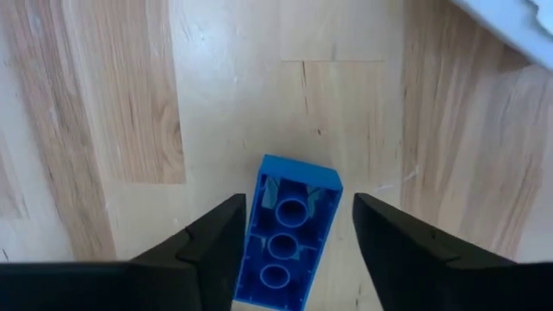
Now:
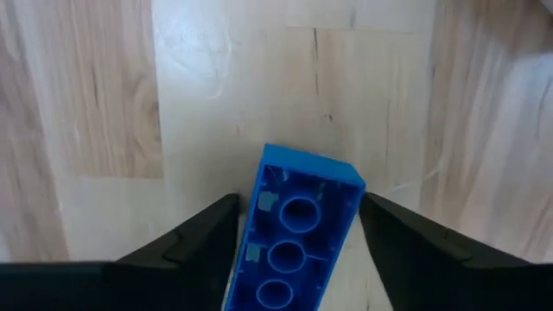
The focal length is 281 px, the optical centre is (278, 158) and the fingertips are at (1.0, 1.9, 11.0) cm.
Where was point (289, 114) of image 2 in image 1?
[285, 130]
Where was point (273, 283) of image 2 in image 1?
[273, 267]
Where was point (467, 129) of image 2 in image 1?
[438, 138]
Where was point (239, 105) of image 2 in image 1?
[244, 124]
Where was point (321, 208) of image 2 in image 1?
[309, 207]
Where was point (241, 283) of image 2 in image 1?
[247, 267]
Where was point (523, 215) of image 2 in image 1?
[495, 210]
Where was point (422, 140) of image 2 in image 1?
[399, 148]
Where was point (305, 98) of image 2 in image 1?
[297, 117]
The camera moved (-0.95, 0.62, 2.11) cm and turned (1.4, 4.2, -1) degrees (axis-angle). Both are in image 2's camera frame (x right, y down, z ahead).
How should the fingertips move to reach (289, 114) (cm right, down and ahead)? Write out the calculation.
In image 1: (285, 130)
Lens distortion: small
With the camera's turn undone = (285, 130) rotated by (-1.4, -4.2, 1) degrees = (265, 137)
Shift in x = 265 − 289 = -24 px
Pixels from centre = 265 − 278 = -13 px
Depth = (focal length × move right − pixels from centre × move ahead) ÷ shift = (281 × (-0.95) − (-13) × 2.11) ÷ (-24) = (-266.95 − (-27.43)) ÷ (-24) = -239.52 ÷ (-24) = 10.0 cm
Right of the camera = (x − centre x) × depth ÷ focal length = (289 − 278) × 10.0 ÷ 281 = 0.4 cm
Down from the camera = (y − centre y) × depth ÷ focal length = (114 − 158) × 10.0 ÷ 281 = -1.6 cm
Offset = (right, down, depth) − fingertips = (0.4, -1.6, 10.0) − (1.0, 1.9, 11.0) = (-0.6, -3.5, -1.0) cm
Between the fingers? no
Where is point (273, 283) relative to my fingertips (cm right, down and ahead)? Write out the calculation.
In image 1: (273, 267)
Lens distortion: small
With the camera's turn undone = (273, 267) rotated by (-1.4, -4.2, 1) degrees = (250, 275)
Shift in x = 250 − 273 = -23 px
Pixels from centre = 250 − 278 = -28 px
Depth = (focal length × move right − pixels from centre × move ahead) ÷ shift = (281 × (-0.95) − (-28) × 2.11) ÷ (-23) = (-266.95 − (-59.08)) ÷ (-23) = -207.87 ÷ (-23) = 9.0 cm
Right of the camera = (x − centre x) × depth ÷ focal length = (273 − 278) × 9.0 ÷ 281 = -0.2 cm
Down from the camera = (y − centre y) × depth ÷ focal length = (283 − 158) × 9.0 ÷ 281 = 4.0 cm
Offset = (right, down, depth) − fingertips = (-0.2, 4.0, 9.0) − (1.0, 1.9, 11.0) = (-1.2, 2.1, -2.0) cm
Between the fingers? maybe
